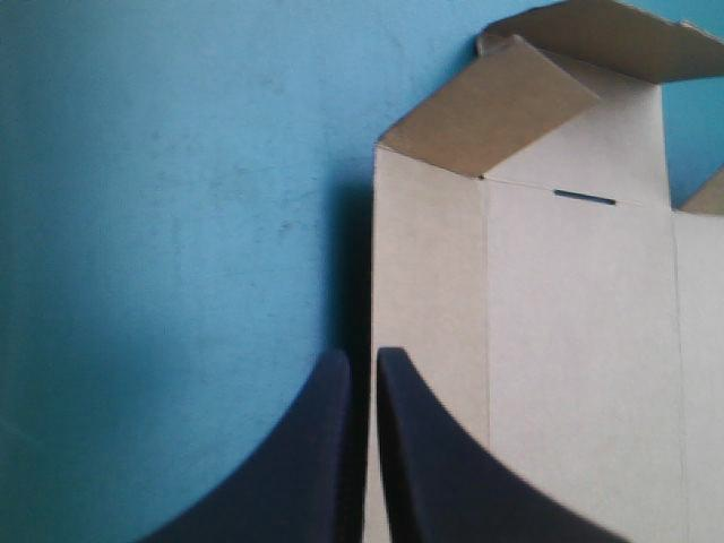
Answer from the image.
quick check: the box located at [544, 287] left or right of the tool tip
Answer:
Right.
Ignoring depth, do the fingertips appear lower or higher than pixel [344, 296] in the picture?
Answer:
Lower.
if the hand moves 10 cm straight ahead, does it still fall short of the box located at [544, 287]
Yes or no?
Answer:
Yes.
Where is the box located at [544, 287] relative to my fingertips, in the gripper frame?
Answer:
Right: 12.6 cm, down: 9.0 cm, forward: 24.0 cm.
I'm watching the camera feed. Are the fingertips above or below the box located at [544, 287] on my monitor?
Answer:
Below.
